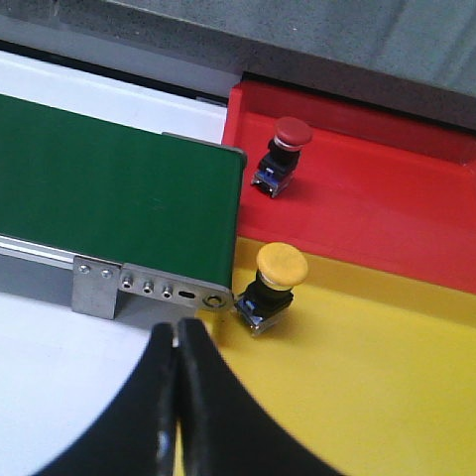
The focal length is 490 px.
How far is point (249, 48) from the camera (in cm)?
53.7
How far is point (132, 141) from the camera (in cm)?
42.0
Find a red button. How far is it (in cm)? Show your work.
Position in the image: (283, 153)
Opposite edges: (263, 192), (299, 120)
Span in the image = sqrt((299 - 263)^2 + (192 - 120)^2) = 80 px
True span: about 8.0 cm
Distance = focal length * true span / span in the image = 490 * 8.0 / 80 = 49.0 cm
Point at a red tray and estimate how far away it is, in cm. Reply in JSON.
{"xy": [387, 203], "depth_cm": 52.8}
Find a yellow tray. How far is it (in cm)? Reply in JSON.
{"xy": [377, 388], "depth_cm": 38.0}
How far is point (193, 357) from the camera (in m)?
0.093
